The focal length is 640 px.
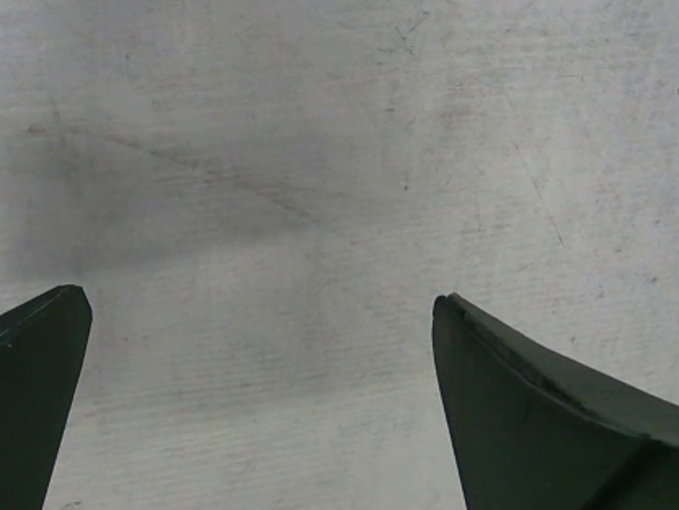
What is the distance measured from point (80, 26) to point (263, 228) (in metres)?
0.078

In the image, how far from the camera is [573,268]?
24.9 centimetres

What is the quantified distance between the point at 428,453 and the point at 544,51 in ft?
0.510

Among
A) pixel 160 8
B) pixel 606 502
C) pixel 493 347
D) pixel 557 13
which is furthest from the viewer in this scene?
pixel 557 13

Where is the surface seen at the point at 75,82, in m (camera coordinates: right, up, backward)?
(-0.071, 0.046, -0.165)

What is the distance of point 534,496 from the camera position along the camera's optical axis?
94 millimetres

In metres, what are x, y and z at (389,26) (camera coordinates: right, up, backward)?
(0.015, 0.067, -0.189)

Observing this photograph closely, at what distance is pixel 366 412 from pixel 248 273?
7.5 cm

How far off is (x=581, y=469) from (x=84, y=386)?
16.3 centimetres

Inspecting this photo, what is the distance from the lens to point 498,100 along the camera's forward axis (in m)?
0.211

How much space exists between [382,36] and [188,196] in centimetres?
7.5

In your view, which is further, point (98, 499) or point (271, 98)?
point (98, 499)

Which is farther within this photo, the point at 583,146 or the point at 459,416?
the point at 583,146

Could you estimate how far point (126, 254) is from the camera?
18.8 centimetres

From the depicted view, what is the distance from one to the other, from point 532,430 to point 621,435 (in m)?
0.021

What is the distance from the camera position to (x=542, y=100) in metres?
0.217

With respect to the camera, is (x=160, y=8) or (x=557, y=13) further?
(x=557, y=13)

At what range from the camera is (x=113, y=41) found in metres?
0.164

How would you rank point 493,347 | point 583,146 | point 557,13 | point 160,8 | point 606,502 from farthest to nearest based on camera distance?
point 583,146, point 557,13, point 160,8, point 493,347, point 606,502

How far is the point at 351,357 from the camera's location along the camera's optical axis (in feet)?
0.754

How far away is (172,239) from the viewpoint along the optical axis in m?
0.191

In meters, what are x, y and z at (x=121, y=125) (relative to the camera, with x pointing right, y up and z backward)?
(-0.061, 0.036, -0.173)

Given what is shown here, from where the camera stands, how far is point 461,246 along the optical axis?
228 millimetres
